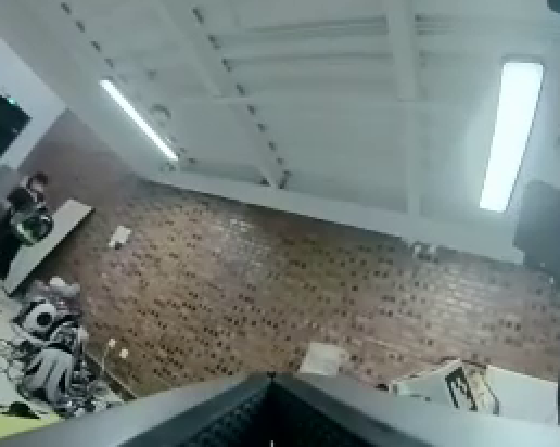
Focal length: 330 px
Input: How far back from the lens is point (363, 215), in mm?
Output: About 3176 mm
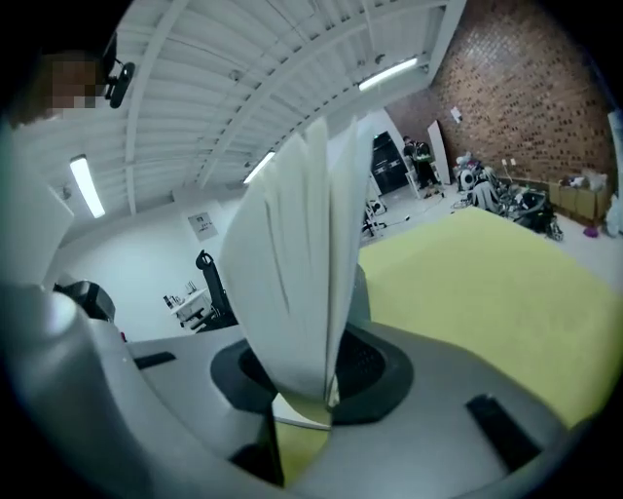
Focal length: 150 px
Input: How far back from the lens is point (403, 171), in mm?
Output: About 6930 mm
